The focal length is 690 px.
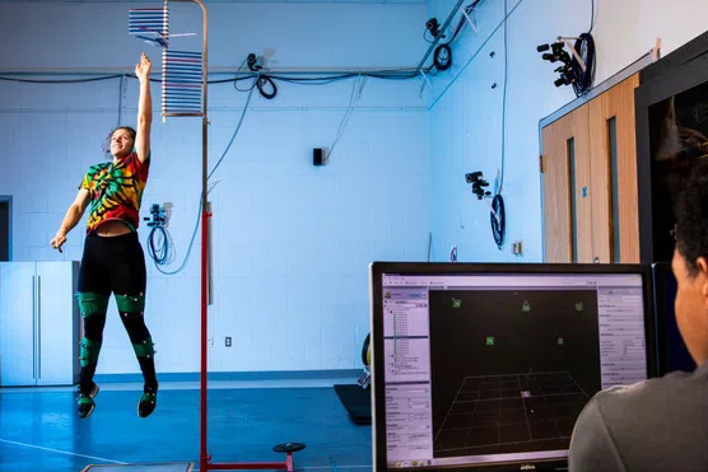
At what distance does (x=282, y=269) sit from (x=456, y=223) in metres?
2.09

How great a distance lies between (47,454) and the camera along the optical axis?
14.5 feet

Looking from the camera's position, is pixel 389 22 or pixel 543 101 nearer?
pixel 543 101

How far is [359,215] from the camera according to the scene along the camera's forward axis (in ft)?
25.5

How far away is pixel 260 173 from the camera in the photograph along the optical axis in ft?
25.2

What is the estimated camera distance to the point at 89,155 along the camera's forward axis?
24.7 ft

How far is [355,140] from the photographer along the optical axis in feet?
25.7

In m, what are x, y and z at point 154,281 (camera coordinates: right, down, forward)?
(-2.20, 0.51, 7.51)

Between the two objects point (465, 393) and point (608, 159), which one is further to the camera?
point (608, 159)

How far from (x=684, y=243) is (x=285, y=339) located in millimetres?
7038

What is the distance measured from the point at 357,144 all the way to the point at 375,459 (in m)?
6.76

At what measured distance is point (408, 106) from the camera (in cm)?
790

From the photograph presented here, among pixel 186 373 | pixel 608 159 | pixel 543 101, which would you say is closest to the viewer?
pixel 608 159

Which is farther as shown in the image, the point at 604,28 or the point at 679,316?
the point at 604,28

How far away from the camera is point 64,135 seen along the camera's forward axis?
7.54m

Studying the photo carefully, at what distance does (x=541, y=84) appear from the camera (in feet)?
14.7

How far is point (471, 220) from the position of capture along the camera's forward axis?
6126 mm

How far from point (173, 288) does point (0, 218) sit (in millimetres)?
2130

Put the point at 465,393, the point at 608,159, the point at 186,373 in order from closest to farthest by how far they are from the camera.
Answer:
the point at 465,393 → the point at 608,159 → the point at 186,373

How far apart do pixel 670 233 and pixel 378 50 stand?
260 inches

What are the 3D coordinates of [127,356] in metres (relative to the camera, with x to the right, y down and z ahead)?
(-2.48, 1.33, 7.46)

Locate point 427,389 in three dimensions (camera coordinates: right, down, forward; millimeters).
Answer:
(132, 278, 1245)

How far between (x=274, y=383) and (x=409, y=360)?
627 cm
